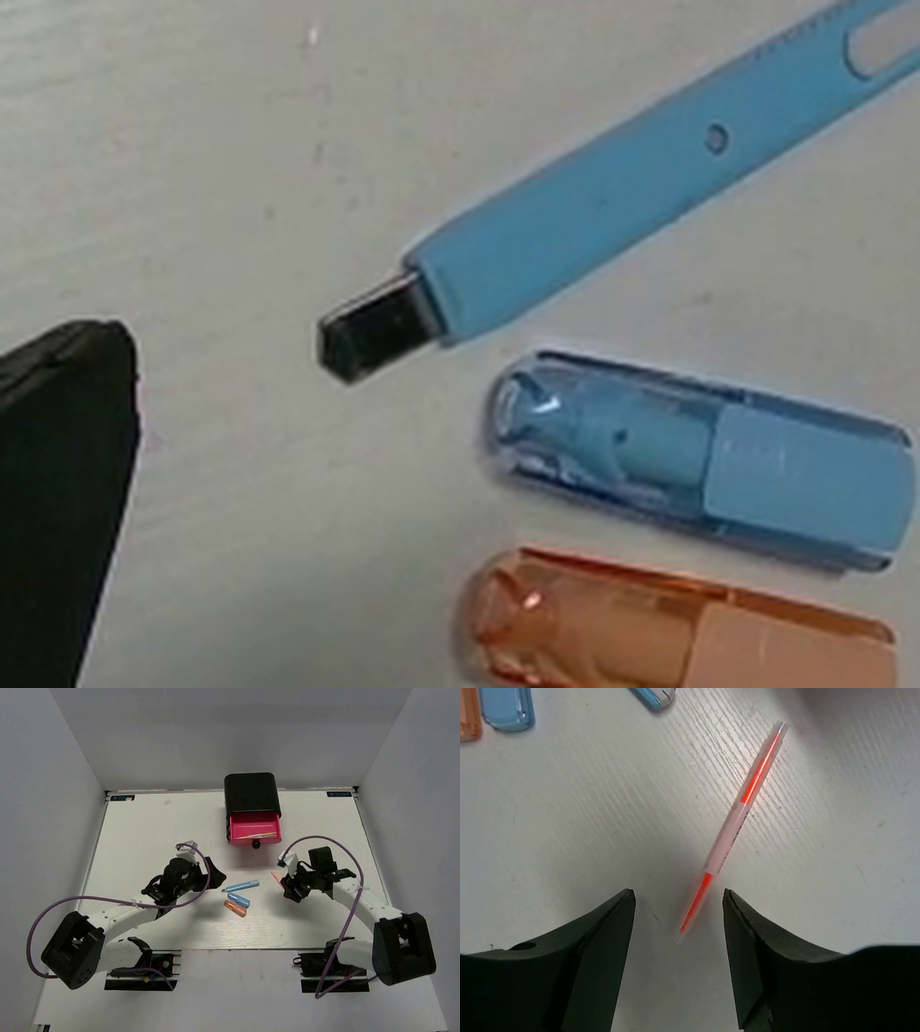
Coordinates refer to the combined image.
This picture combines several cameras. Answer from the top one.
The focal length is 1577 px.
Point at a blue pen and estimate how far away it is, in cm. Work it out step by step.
Location: (657, 166)
Edge pixels: (618, 125), (674, 222)
Size in pixels = √((674 - 618)² + (222 - 125)²) = 112 px
Actual size ≈ 1.9 cm
Depth = focal length · actual size / size in pixels = 1577 · 1.9 / 112 = 26.8 cm
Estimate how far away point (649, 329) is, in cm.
26.5
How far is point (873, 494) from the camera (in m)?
0.277
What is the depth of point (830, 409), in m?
0.277
